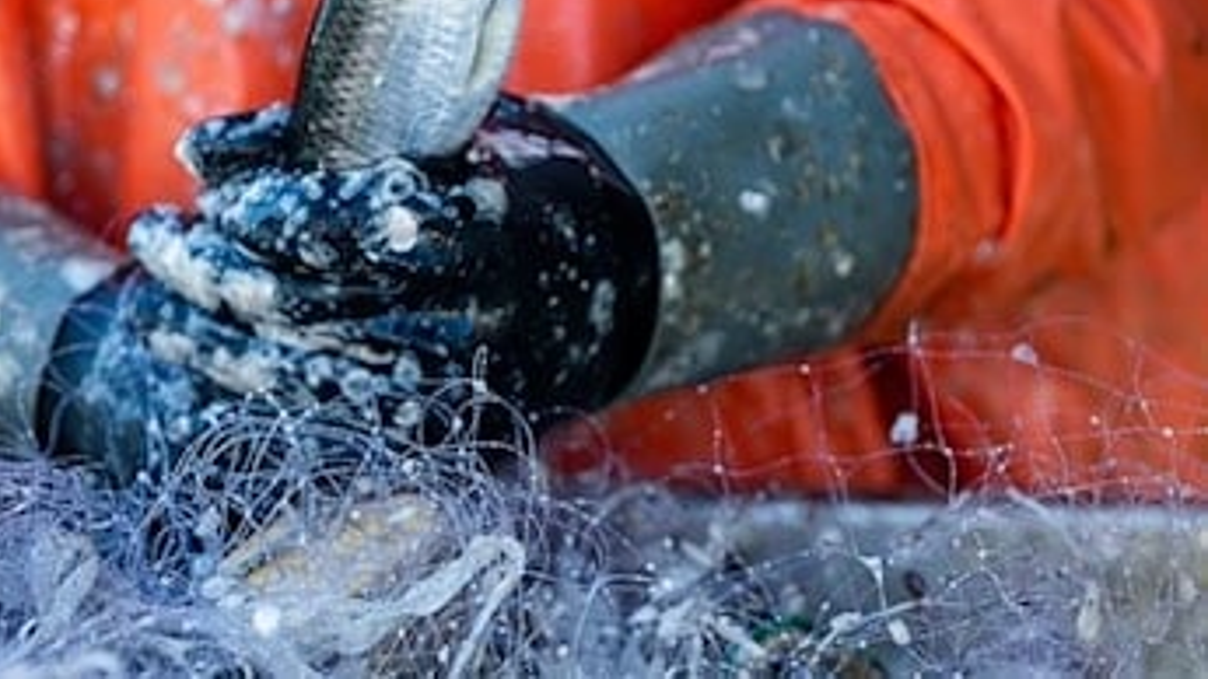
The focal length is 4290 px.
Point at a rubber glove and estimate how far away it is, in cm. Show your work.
Location: (579, 225)
Edge pixels: (152, 267), (915, 183)
Apparent span = sqrt((915 - 152)^2 + (267 - 183)^2) = 768 px
Real span: about 22.0 cm
Distance = focal length * real span / apparent span = 4290 * 22.0 / 768 = 122.9 cm
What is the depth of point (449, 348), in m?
1.157
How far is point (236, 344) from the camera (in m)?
1.161
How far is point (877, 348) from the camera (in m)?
1.350
